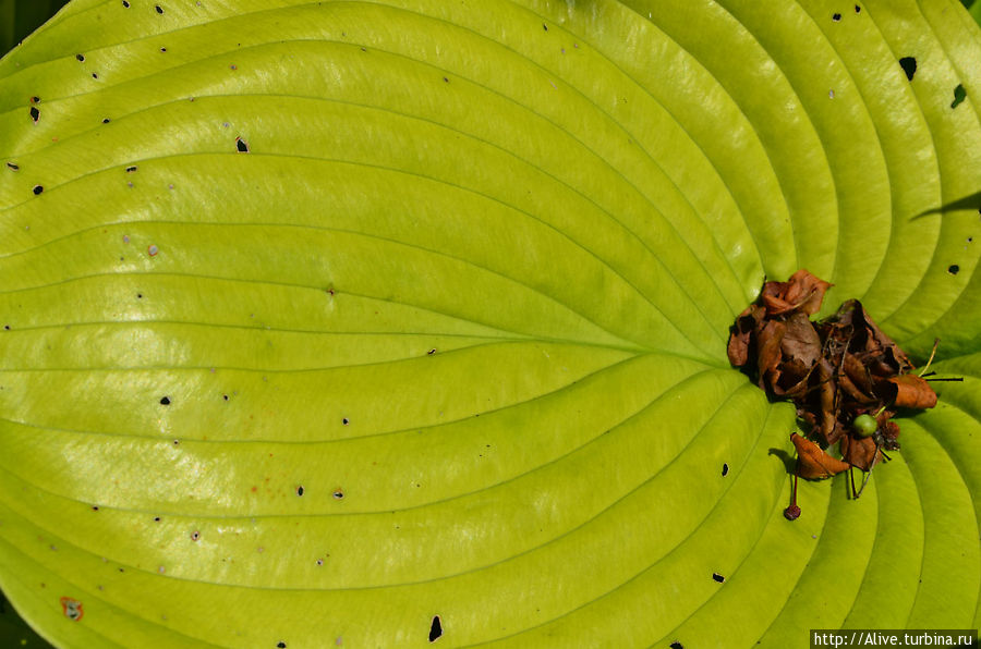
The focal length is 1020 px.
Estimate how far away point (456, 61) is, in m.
0.298
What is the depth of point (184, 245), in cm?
26.9
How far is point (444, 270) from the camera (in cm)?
28.9
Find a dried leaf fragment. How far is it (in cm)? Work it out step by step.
Pixel: (814, 460)
Edge pixels: (790, 440), (839, 473)
Size in the image = sqrt((839 - 790)^2 + (473 - 440)^2) = 59 px
Physical size: about 1.8 cm
Depth = focal length * physical size / size in the image = 1020 * 1.8 / 59 = 31.1 cm
